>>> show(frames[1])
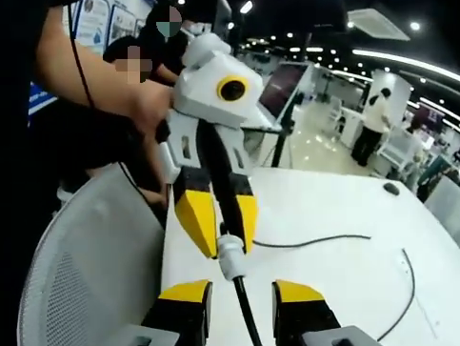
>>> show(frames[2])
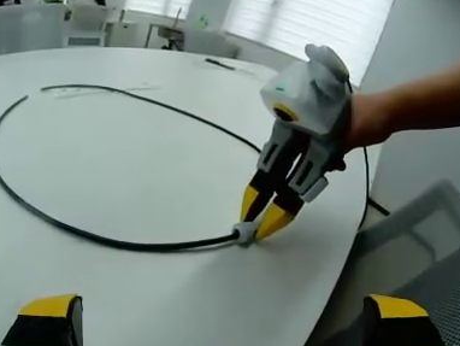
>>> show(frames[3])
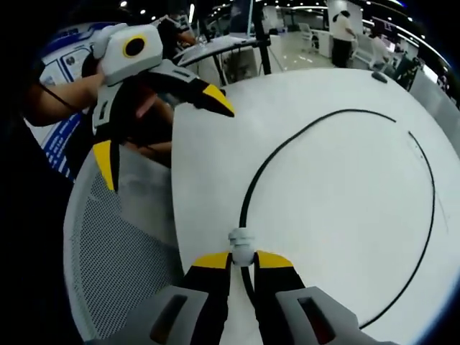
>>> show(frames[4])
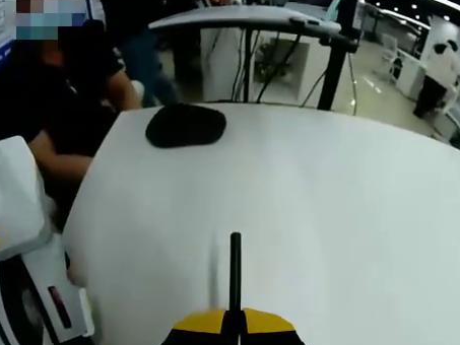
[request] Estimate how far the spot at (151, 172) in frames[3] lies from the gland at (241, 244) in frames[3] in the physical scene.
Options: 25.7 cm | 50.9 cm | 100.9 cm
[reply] 25.7 cm
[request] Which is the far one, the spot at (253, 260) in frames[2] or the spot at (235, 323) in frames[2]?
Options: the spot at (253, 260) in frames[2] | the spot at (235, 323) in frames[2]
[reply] the spot at (253, 260) in frames[2]
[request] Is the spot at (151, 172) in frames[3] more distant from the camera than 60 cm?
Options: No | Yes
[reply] No
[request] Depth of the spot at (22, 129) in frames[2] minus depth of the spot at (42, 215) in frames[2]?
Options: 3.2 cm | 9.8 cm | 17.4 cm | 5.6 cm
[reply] 9.8 cm
